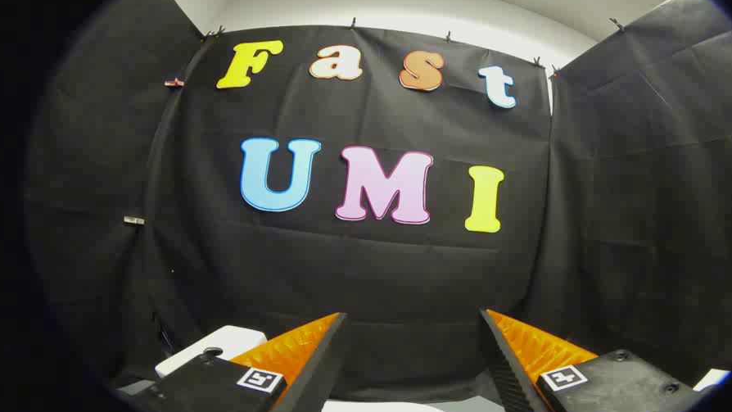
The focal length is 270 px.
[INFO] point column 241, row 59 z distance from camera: 104.7 centimetres
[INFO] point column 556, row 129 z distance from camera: 105.2 centimetres
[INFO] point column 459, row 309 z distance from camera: 96.3 centimetres
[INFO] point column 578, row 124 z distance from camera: 88.6 centimetres
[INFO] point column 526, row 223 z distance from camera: 101.6 centimetres
